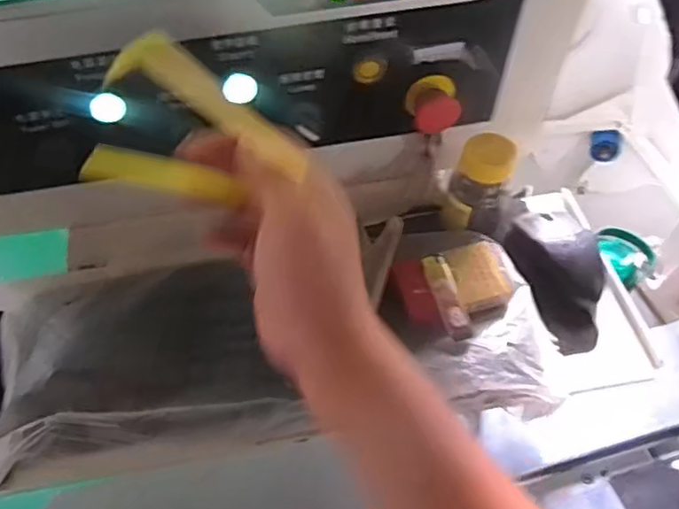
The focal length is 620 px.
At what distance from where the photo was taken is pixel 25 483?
0.457m

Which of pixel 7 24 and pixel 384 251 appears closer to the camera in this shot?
pixel 7 24

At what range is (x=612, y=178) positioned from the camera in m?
1.606

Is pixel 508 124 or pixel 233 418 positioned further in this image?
pixel 508 124

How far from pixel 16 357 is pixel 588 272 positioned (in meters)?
0.504

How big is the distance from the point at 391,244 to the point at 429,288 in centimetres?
5.6

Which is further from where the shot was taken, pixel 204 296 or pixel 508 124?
pixel 508 124

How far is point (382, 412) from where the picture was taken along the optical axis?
1.026ft

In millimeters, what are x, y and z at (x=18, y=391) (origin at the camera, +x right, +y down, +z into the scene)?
(-249, 107, 453)

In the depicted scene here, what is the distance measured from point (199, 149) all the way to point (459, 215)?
0.294 meters

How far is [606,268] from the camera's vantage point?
1.948 feet

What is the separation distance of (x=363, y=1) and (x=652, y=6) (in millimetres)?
1108

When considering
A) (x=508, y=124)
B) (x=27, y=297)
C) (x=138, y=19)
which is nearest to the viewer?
(x=138, y=19)

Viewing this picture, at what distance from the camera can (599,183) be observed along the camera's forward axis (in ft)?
5.376

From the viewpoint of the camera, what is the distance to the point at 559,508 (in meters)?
0.632

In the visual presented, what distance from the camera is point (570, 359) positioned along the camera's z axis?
0.540 meters

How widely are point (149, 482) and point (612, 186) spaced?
4.647 ft

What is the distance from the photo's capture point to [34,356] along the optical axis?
474mm

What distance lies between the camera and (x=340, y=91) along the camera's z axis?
0.595 m

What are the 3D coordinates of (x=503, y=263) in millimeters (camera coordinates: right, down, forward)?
(144, 9, 566)

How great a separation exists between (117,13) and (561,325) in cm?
46.4

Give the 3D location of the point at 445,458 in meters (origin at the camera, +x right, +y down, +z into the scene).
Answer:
(0.050, 0.099, 0.298)

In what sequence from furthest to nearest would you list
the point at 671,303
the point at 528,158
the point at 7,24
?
the point at 528,158, the point at 671,303, the point at 7,24
